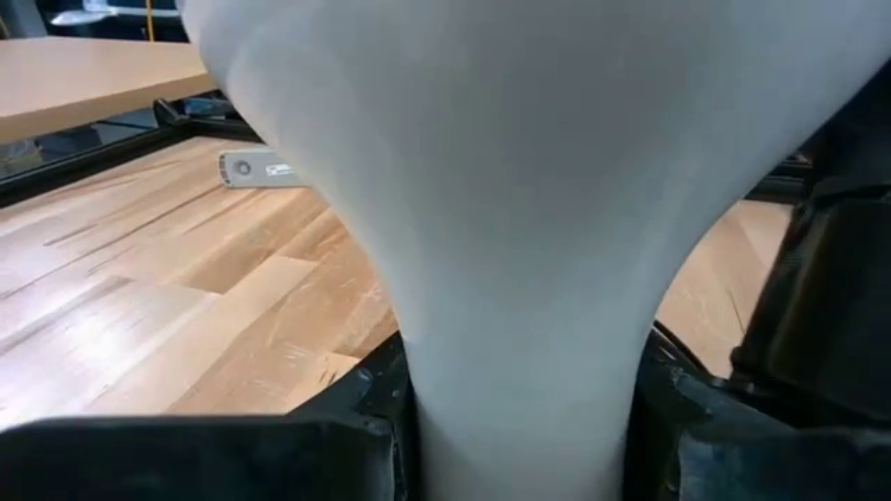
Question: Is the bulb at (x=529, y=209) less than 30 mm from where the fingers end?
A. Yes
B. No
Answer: B

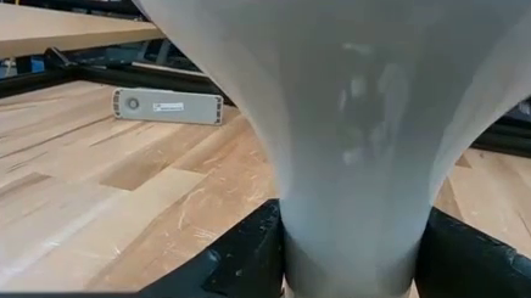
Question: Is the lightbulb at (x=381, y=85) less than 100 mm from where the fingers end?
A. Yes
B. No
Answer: A

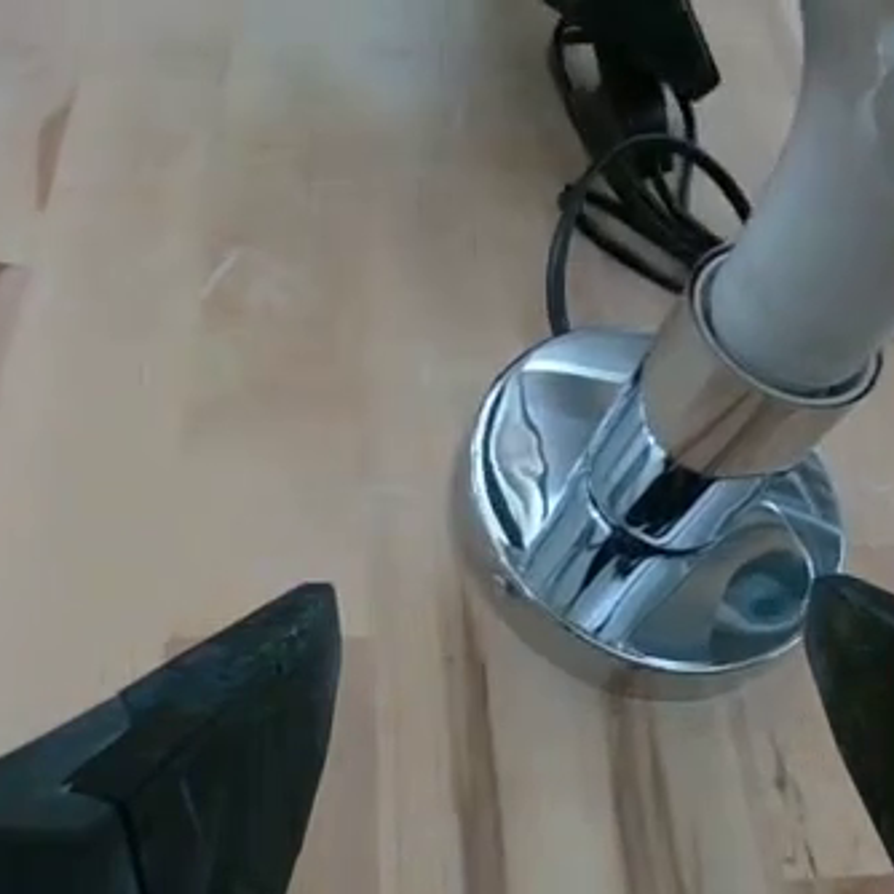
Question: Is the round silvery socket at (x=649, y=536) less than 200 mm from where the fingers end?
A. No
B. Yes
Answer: B

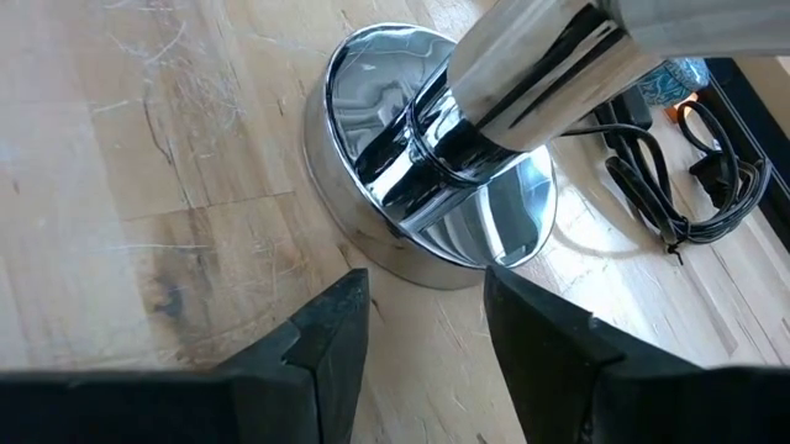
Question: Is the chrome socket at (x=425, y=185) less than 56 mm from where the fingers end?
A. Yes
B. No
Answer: A

